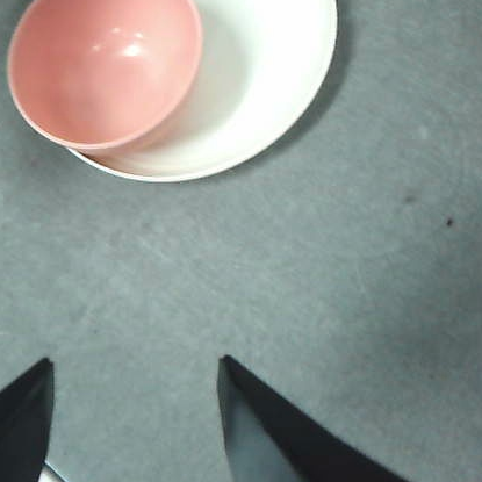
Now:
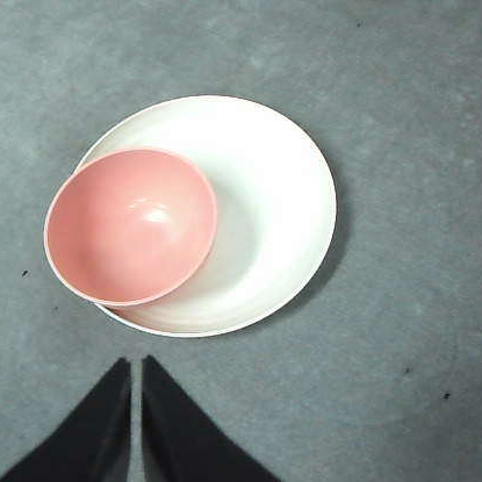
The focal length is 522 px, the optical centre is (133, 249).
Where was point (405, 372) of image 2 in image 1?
[407, 200]
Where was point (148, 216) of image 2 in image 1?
[124, 49]
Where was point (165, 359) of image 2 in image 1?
[152, 208]
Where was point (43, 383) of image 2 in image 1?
[27, 241]
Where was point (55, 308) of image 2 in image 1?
[32, 163]
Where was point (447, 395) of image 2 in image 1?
[450, 221]
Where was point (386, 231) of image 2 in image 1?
[392, 49]
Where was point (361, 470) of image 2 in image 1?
[356, 301]
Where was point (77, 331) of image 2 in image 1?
[57, 186]
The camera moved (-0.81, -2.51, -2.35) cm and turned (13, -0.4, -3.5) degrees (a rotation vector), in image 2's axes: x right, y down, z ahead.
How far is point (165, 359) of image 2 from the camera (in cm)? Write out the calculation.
Same point in image 1: (152, 208)
Lens distortion: small
Without the rotation = (152, 208) rotated by (-13, 0.4, 3.5) degrees = (155, 328)
Disparity in y = 328 - 359 = -31 px
Pixels from centre = 328 - 249 = 79 px
Depth = (focal length × move down - pixels from centre × move ahead) / disparity = (522 × (-2.51) - 79 × (-2.35)) / (-31) = (-1310.22 - (-185.65)) / (-31) = -1124.57 / (-31) = 36.3 cm
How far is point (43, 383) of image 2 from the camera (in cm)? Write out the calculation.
Same point in image 1: (27, 241)
Lens distortion: small
Without the rotation = (27, 241) rotated by (-13, 0.4, 3.5) degrees = (26, 354)
Disparity in y = 354 - 383 = -29 px
Pixels from centre = 354 - 249 = 105 px
Depth = (focal length × move down - pixels from centre × move ahead) / disparity = (522 × (-2.51) - 105 × (-2.35)) / (-29) = (-1310.22 - (-246.75)) / (-29) = -1063.47 / (-29) = 36.7 cm
